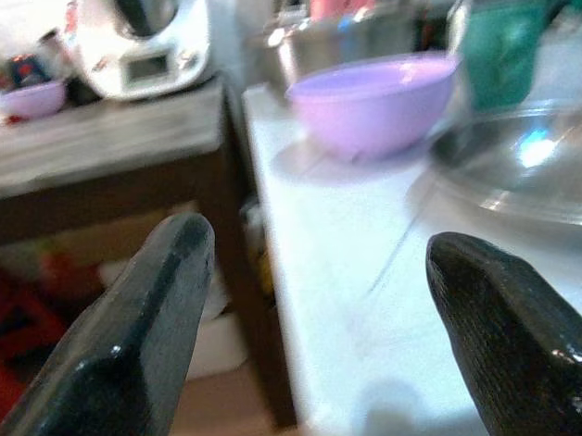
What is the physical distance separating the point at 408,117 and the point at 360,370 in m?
0.203

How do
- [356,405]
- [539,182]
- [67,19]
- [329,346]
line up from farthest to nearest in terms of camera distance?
[67,19]
[539,182]
[329,346]
[356,405]

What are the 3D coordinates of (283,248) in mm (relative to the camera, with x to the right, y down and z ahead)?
(-5, 19, 232)

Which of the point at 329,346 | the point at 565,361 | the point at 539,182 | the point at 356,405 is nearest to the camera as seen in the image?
the point at 565,361

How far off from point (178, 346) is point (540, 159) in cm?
27.6

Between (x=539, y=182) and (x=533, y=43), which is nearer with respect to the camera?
(x=539, y=182)

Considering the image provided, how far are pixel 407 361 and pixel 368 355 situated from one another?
15mm

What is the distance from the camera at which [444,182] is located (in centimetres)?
21.4

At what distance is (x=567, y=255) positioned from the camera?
177 mm

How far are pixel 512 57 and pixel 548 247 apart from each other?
208 millimetres

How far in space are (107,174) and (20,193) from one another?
11.8 cm

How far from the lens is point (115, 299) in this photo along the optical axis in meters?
0.065

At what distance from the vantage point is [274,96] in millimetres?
601

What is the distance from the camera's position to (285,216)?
0.267 m

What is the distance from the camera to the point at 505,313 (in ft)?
0.216

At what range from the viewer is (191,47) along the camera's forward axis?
31.83 inches

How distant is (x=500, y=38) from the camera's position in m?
0.317

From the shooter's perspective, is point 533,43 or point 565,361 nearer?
point 565,361

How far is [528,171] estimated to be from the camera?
25.1cm

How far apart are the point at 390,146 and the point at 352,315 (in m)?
0.177

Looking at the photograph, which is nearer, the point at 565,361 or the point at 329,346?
the point at 565,361

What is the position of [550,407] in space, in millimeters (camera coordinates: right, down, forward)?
(40, 29, 57)

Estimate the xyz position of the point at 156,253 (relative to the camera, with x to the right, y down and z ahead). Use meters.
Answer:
(-0.027, 0.007, 0.077)
